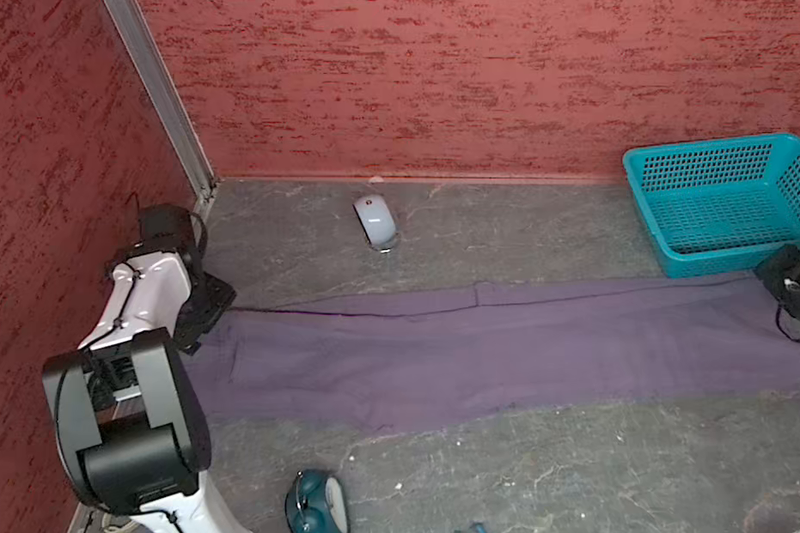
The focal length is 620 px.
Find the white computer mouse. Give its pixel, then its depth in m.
(372, 210), 1.076 m
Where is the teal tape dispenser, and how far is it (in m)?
(318, 516), 0.764 m
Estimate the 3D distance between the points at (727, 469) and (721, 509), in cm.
5.8
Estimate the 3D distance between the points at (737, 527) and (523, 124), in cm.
73.3
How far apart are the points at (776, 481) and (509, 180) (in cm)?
69.9
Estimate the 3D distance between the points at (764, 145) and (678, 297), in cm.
36.4
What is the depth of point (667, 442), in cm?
91.1
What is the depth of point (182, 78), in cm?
108.9
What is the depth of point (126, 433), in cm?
49.3
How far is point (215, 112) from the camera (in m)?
1.148
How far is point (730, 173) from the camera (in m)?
1.207
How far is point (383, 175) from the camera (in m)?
1.264
